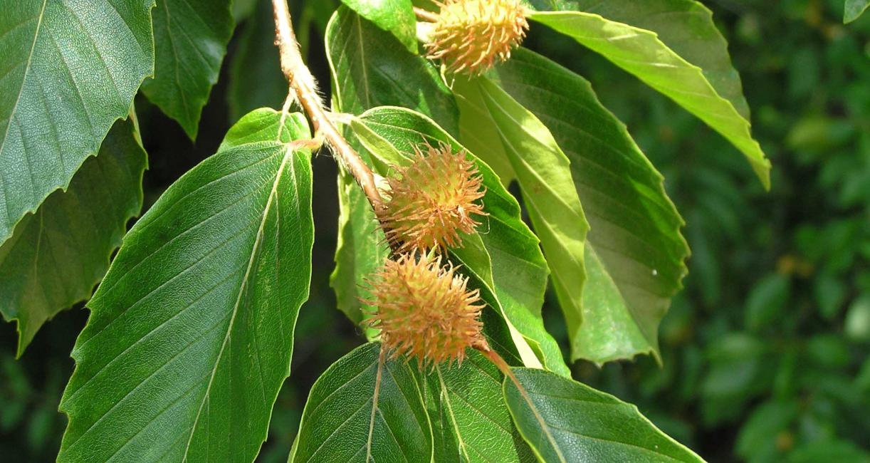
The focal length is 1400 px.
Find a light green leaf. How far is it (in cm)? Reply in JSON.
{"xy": [609, 208], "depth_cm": 30.3}
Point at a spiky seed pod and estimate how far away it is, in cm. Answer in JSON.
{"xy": [426, 310], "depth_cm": 22.9}
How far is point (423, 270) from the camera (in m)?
0.23
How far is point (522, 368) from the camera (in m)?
0.24
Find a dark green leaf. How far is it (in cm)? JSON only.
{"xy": [485, 248], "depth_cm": 25.4}
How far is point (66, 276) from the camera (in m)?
0.28
